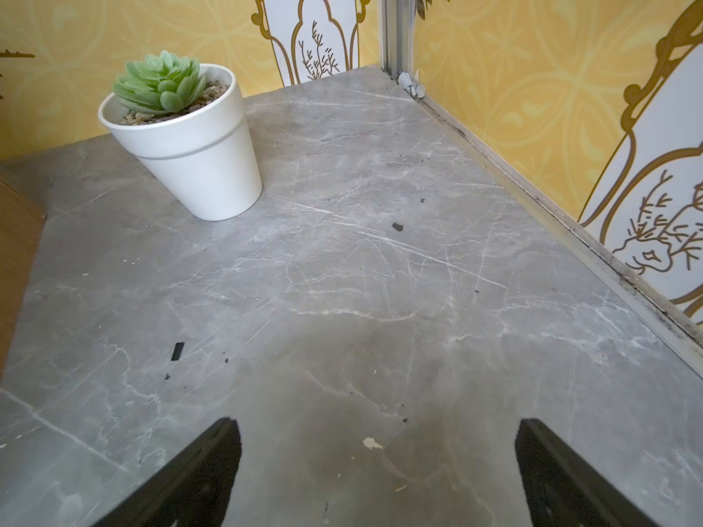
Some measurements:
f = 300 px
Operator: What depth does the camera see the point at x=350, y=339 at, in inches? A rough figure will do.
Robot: 8 inches
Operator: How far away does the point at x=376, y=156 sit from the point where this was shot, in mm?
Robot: 309 millimeters
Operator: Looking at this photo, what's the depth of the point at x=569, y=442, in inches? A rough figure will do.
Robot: 6 inches
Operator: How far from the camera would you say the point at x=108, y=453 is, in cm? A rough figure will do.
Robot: 17 centimeters
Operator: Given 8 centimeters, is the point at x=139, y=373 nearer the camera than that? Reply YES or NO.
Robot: NO
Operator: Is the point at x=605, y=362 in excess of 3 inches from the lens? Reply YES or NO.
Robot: YES
